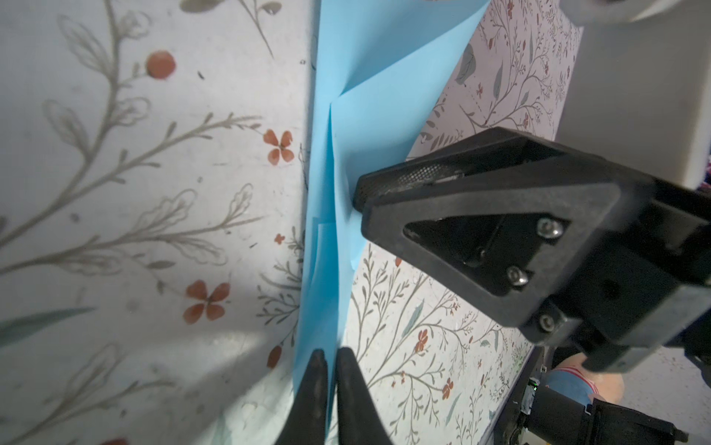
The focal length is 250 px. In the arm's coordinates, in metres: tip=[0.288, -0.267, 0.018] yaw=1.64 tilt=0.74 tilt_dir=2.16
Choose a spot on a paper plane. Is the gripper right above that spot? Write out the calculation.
Paper plane: pixel (343, 127)
Where the gripper would land: (309, 344)
Gap right in the picture ≈ 0.018 m
Gap up in the picture ≈ 0.085 m
Picture right, in the arm's axes = (cos(yaw), sin(yaw)) = (cos(1.64), sin(1.64)) = (-0.069, 0.998)
Picture up, in the arm's axes = (-sin(yaw), cos(yaw)) = (-0.998, -0.069)
Move = gap right × picture right + gap up × picture up = 0.018 × (-0.069, 0.998) + 0.085 × (-0.998, -0.069) = (-0.086, 0.012) m
Goal = tip + move = (0.288, -0.267) + (-0.086, 0.012) = (0.202, -0.255) m
Length of the move = √((-0.086)² + 0.012²) = 0.087 m
Lined up (within 0.02 m)? 0.087 ≥ 0.02, so no
